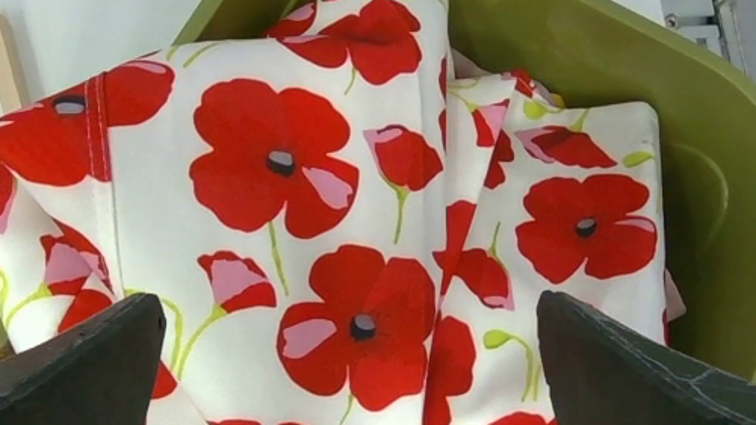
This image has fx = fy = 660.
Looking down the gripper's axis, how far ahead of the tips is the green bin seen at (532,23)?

Roughly 200 mm.

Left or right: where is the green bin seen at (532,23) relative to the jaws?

Right, as far as I can tell.

